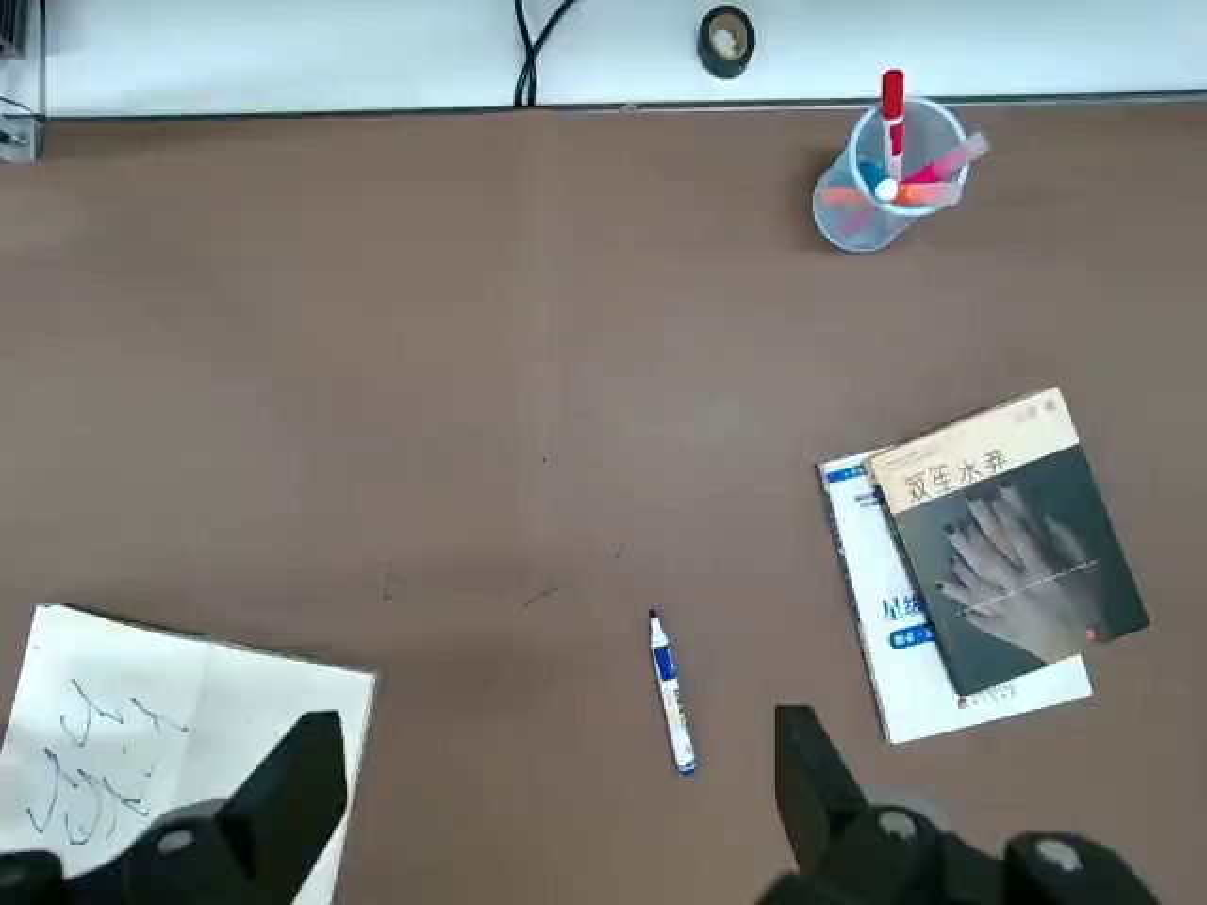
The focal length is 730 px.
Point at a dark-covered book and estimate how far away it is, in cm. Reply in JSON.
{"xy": [1008, 542], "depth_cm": 58.6}
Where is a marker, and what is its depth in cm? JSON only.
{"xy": [661, 645], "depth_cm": 59.9}
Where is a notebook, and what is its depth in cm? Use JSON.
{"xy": [136, 724], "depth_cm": 58.9}
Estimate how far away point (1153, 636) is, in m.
0.609
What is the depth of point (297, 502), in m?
0.614
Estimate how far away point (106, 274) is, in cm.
62.3
